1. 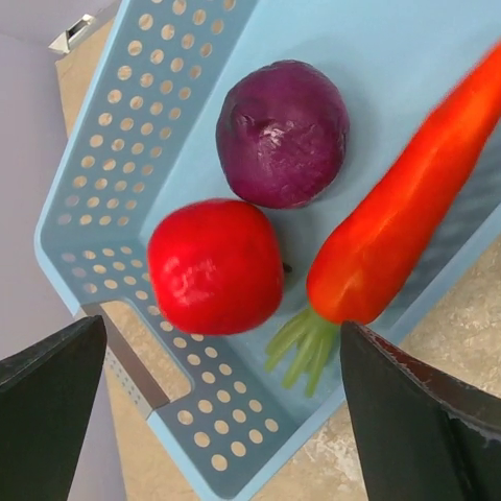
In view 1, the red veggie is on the right.
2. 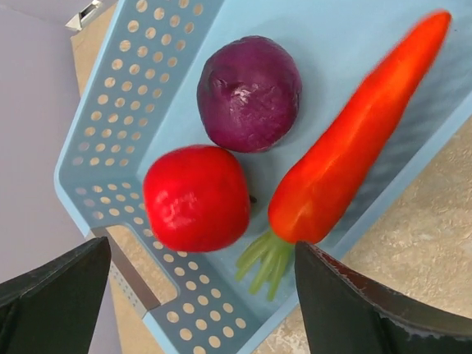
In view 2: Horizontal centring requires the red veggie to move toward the left.
